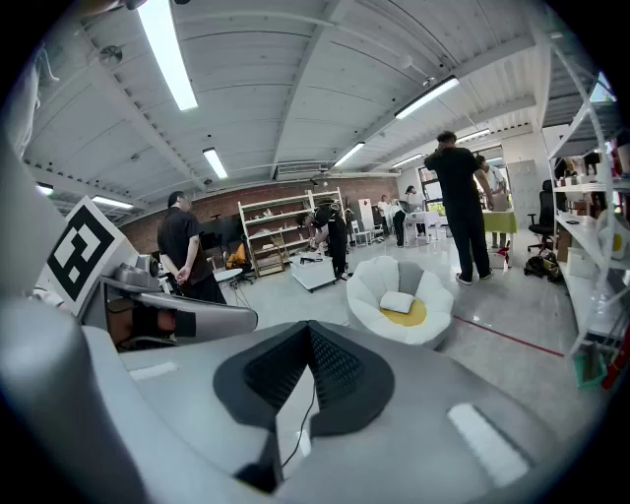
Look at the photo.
Question: How far back from the lens is the pillow located at <396, 302> in m? No need to be exact.
Answer: 1.0 m

Question: How far away from the viewer does pixel <378, 253> sit in m? No need to be exact.
Answer: 3.5 m

Question: How far does the camera sit from pixel <408, 338> in m? No need to be exact.
Answer: 0.7 m

Question: I'd like the distance from the camera to pixel <413, 206>. In m, please. No need to be exact.
Answer: 3.7 m

Question: Kindly provide the distance between pixel <246, 160> and pixel <433, 202>. In m, please. No need to be exact.
Answer: 7.0 m

